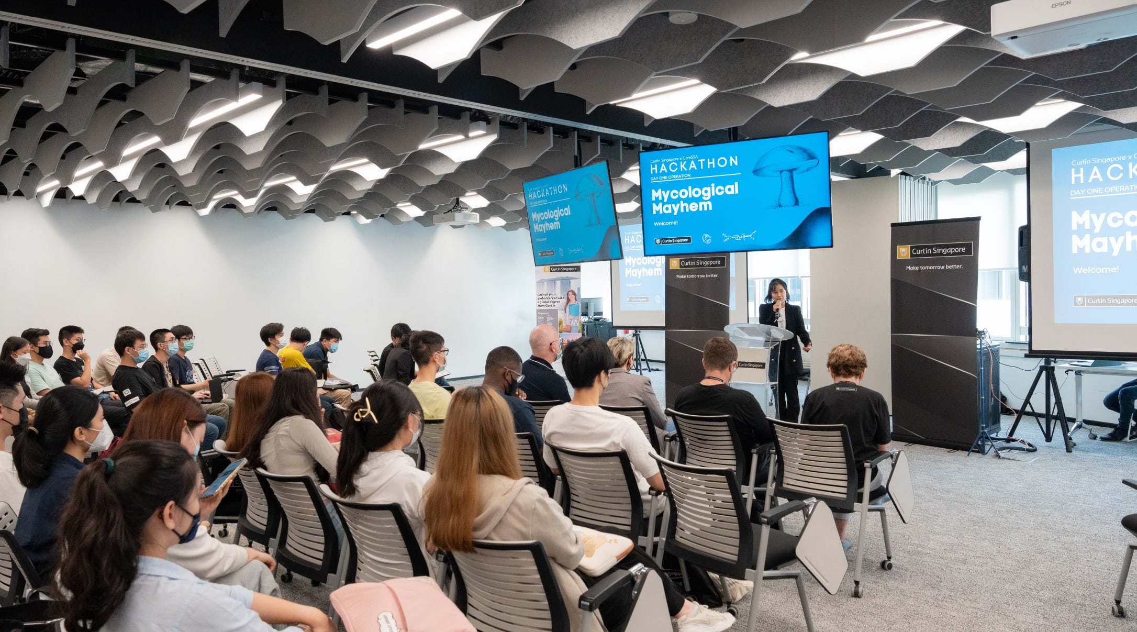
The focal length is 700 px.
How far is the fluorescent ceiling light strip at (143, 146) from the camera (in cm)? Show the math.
Edges: (121, 156), (160, 138)
True size ≈ 42.6 cm
Apparent size = √((160 − 121)² + (156 − 138)²) = 43 px
Depth = focal length × true size ÷ apparent size = 700 × 42.6 ÷ 43 = 693.5 cm
